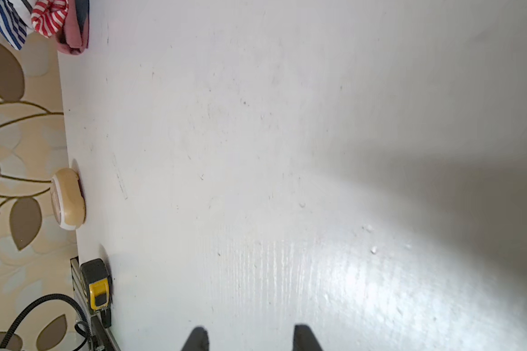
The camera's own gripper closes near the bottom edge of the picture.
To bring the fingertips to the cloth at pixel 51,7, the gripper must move 22.2 cm to the left, 9.2 cm up and 32.4 cm forward.
